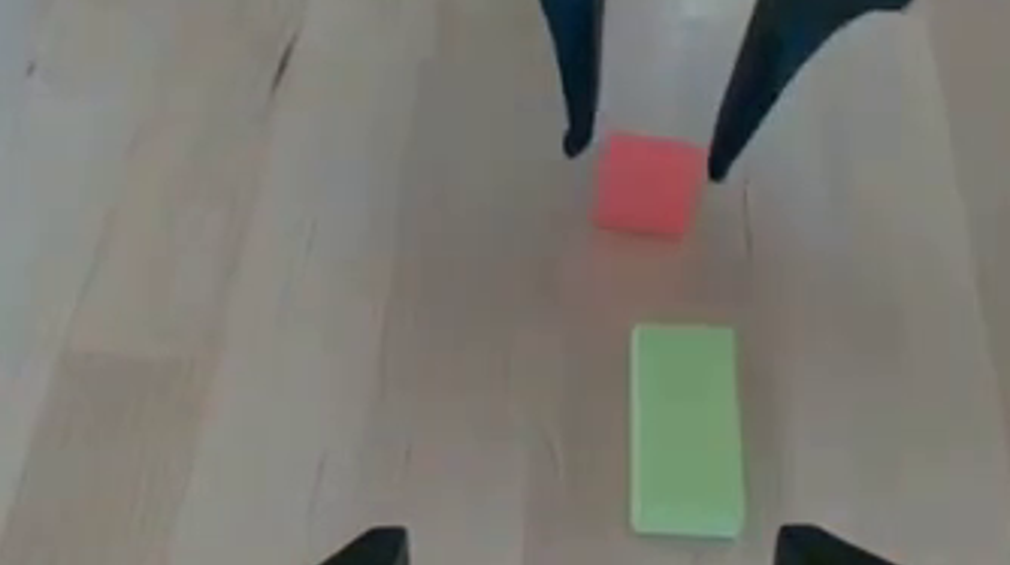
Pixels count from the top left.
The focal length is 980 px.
Q1. Find the true width of the green block near (684, 448). Use millimeters. Reply in plain English.
A1. It's about 31 millimeters across.

